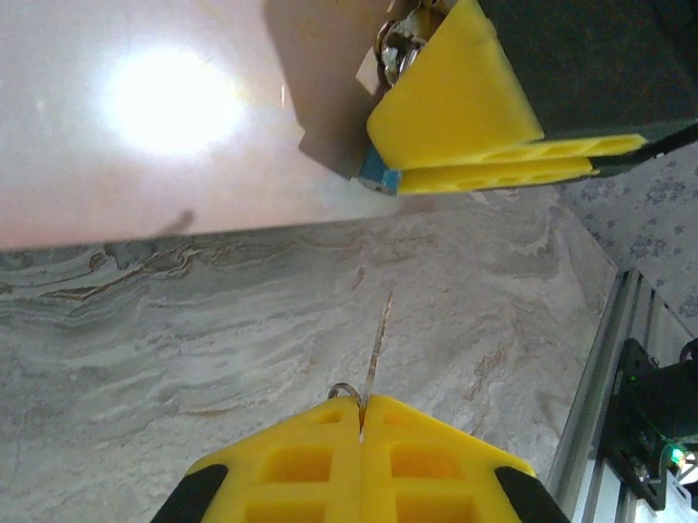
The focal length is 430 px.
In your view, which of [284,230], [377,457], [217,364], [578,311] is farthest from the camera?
[578,311]

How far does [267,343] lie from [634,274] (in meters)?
0.64

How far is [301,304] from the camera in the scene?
26.1cm

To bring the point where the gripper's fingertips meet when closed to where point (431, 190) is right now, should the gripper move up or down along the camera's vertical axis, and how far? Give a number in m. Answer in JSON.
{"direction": "up", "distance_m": 0.057}

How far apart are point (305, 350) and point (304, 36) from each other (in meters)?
0.18

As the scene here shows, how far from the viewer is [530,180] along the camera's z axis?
0.450 ft

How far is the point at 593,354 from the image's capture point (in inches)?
17.45

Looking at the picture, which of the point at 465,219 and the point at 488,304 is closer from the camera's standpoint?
the point at 488,304

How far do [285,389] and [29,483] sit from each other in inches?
4.32

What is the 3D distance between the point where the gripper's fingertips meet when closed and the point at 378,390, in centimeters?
17.4

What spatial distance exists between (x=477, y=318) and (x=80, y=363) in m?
0.28

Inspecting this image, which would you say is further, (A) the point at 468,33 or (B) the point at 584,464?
(B) the point at 584,464

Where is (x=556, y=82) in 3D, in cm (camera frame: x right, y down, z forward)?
(4.3, -3.8, 9.0)

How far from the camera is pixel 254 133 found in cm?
10.4

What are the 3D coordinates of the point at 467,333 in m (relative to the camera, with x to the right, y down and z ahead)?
(0.090, 0.057, 0.339)

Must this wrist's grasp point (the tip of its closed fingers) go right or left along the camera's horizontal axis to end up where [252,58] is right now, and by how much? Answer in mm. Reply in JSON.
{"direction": "left", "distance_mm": 25}

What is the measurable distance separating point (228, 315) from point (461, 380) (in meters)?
0.17

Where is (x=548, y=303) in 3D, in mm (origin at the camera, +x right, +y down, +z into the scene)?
(202, 43, 443)

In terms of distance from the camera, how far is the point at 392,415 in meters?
0.08

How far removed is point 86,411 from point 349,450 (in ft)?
0.50

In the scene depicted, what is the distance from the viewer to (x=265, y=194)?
114 millimetres

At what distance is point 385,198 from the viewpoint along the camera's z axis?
149 mm

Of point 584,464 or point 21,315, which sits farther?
point 584,464

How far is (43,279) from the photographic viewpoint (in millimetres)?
187

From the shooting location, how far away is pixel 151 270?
218mm

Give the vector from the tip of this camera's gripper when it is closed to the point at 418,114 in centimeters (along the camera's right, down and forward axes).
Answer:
(1.4, -7.0, 1.0)

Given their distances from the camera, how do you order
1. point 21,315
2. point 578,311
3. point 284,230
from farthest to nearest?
point 578,311 → point 284,230 → point 21,315
